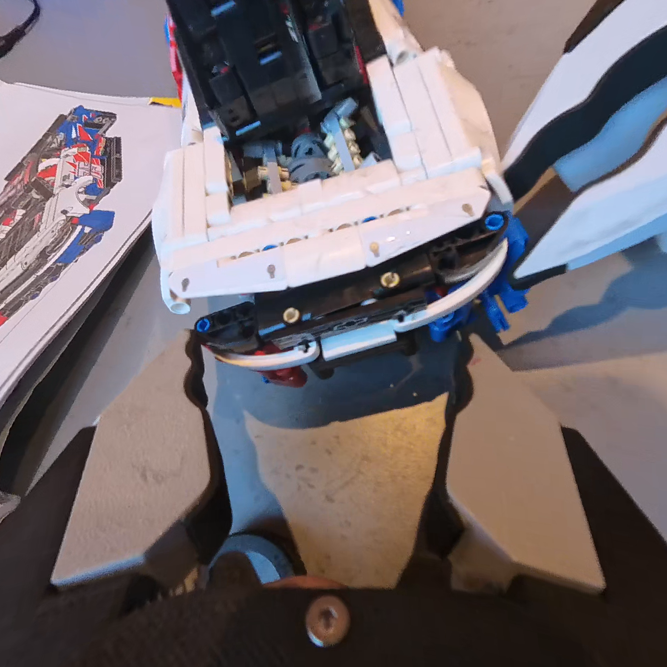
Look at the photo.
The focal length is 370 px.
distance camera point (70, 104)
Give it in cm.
28.2 cm
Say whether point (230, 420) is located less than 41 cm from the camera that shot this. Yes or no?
Yes
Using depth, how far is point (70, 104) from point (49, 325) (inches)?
8.0 in
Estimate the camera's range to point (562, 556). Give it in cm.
5.9 cm
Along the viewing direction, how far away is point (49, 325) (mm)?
172 mm
